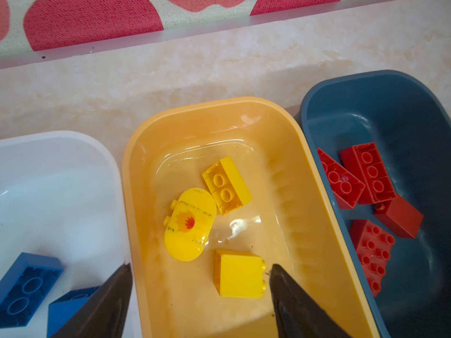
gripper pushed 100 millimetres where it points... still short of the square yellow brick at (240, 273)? Nope
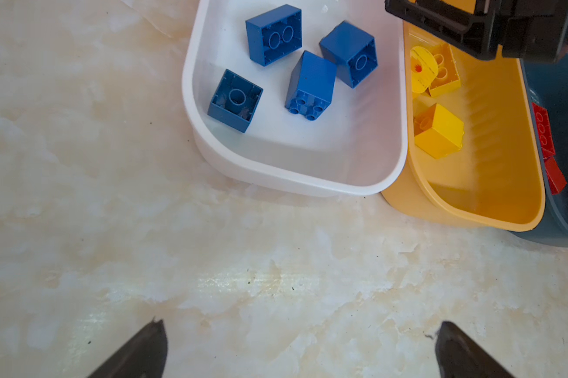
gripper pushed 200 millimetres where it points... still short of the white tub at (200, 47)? Nope
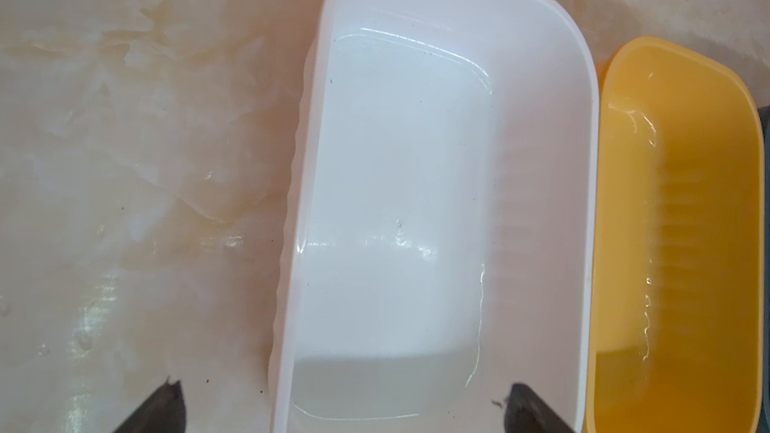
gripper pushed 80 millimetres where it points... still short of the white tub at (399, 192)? Yep
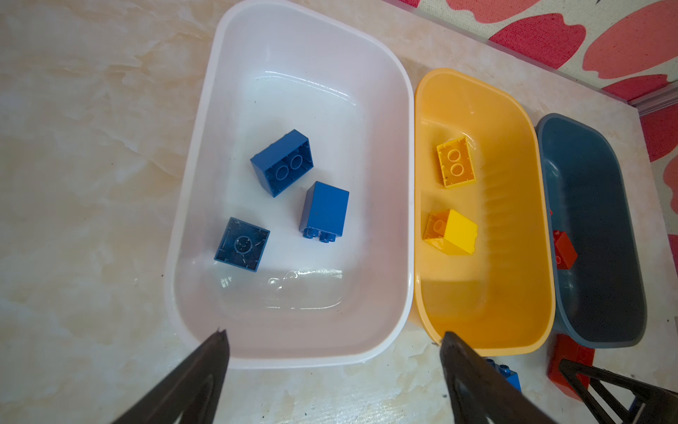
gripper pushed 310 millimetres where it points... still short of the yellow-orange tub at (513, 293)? Nope
